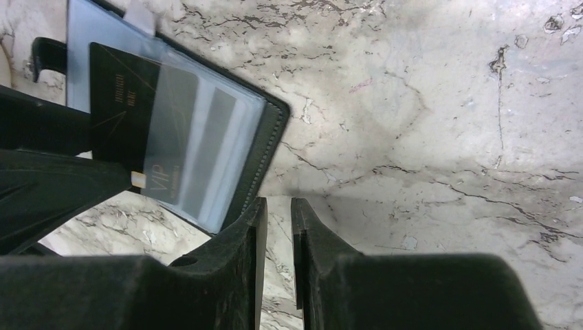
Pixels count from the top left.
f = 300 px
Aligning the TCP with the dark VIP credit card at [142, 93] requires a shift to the left.
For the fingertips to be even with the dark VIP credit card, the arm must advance 1.7 inches.
